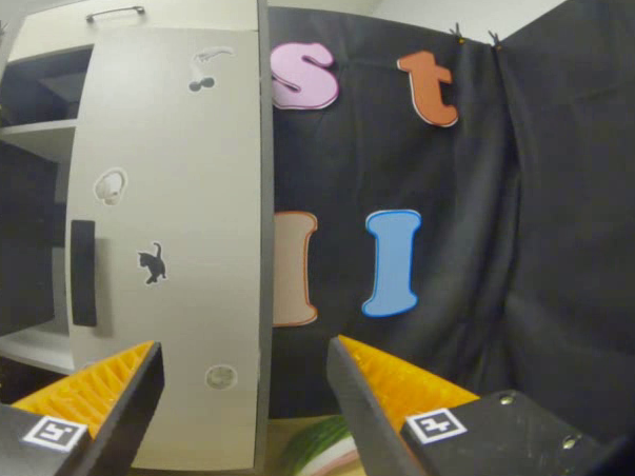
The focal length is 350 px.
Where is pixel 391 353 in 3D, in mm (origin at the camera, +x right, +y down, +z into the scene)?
(217, 359, 875)

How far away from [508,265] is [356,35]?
89.9 cm

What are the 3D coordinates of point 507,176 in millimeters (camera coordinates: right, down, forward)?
(603, -191, 920)

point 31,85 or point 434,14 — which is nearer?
point 31,85

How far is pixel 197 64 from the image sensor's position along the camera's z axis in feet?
1.33

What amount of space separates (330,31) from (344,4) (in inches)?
67.03

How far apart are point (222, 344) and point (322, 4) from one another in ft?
8.52

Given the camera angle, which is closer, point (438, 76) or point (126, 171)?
point (126, 171)

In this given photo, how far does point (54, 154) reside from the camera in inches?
20.69

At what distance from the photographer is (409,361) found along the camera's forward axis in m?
0.89

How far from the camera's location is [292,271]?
0.80 metres

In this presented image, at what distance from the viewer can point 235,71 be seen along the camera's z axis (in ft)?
1.36

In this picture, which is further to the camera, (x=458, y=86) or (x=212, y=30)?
(x=458, y=86)

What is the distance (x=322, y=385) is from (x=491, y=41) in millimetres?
1488

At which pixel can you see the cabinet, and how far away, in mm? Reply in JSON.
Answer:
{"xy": [113, 18], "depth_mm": 383}

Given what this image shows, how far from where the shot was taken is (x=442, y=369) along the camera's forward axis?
908 millimetres

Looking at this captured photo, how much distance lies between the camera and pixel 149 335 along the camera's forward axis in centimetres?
38.0

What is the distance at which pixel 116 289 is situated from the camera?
1.220 feet
